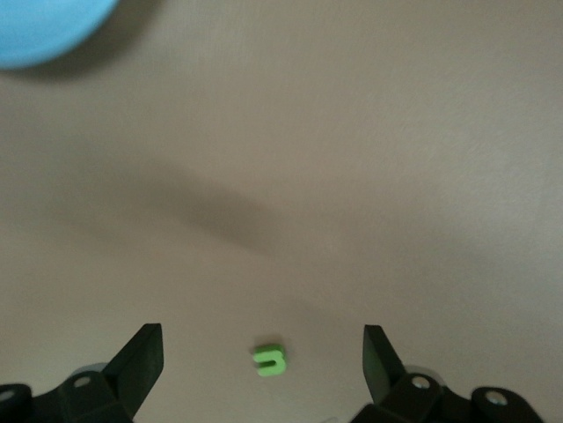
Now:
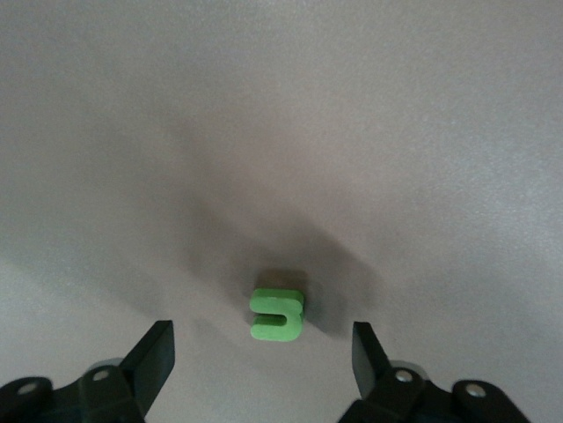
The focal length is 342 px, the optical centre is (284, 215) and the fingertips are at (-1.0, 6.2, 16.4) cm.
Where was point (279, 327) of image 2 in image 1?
[273, 367]
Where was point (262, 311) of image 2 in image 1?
[261, 361]
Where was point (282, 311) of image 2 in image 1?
[272, 358]
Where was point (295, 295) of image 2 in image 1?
[277, 348]
